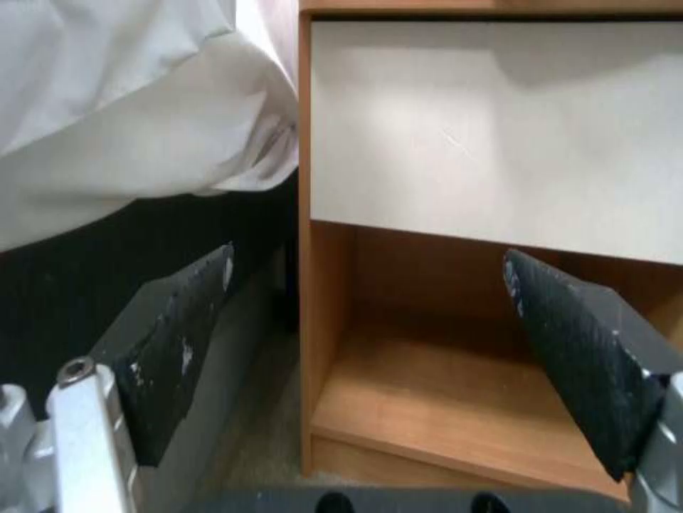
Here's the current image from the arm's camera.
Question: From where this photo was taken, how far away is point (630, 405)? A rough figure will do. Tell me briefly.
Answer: 0.07m or so.

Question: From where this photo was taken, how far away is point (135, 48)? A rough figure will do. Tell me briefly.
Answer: 0.18m or so.

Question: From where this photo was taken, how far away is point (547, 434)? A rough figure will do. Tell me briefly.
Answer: 0.43m or so.

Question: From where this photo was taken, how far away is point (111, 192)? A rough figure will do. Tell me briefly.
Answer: 0.23m or so.

